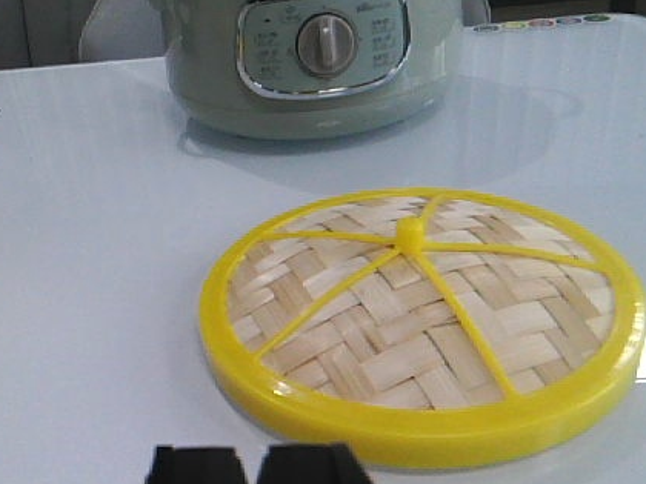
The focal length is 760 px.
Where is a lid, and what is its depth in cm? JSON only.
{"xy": [428, 328], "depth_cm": 33.9}
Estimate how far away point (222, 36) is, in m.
0.551
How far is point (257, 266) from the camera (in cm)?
41.3
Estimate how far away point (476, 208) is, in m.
0.440
